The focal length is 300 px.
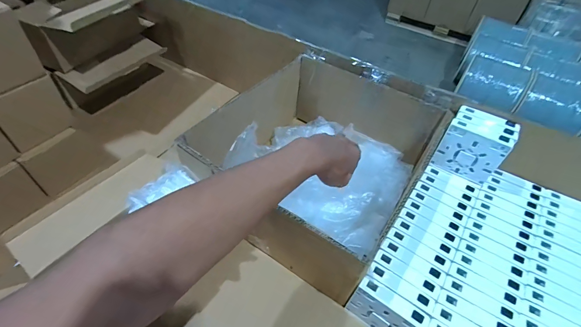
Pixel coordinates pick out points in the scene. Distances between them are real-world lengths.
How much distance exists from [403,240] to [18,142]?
1.891 feet

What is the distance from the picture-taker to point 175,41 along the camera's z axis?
77.3cm

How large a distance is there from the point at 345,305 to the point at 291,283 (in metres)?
0.084

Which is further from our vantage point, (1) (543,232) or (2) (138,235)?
(1) (543,232)

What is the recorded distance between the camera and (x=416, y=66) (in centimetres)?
242.8

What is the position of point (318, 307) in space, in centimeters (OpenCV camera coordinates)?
(4.0, 20.4, 42.7)

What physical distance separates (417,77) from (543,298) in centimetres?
219.4

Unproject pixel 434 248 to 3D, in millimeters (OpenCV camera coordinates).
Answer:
(195, 115, 410)

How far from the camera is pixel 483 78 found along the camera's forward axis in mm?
1843

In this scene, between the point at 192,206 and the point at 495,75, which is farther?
the point at 495,75

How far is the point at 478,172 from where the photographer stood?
47.6 cm

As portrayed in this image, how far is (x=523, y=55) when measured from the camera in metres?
1.972

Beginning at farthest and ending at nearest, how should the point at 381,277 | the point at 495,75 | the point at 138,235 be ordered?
the point at 495,75 → the point at 381,277 → the point at 138,235

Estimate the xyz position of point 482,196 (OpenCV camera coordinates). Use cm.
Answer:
(30.1, 5.2, 47.4)

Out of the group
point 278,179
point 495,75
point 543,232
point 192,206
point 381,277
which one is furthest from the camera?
point 495,75

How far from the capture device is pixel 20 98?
42.9 centimetres

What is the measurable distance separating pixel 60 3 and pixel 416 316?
881mm

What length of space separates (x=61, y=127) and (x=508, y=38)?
2.627m

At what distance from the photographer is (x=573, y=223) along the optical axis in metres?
0.449

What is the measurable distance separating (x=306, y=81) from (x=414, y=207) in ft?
1.101

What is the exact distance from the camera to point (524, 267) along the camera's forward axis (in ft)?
1.307

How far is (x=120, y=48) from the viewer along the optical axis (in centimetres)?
72.0

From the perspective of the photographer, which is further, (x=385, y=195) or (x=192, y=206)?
(x=385, y=195)
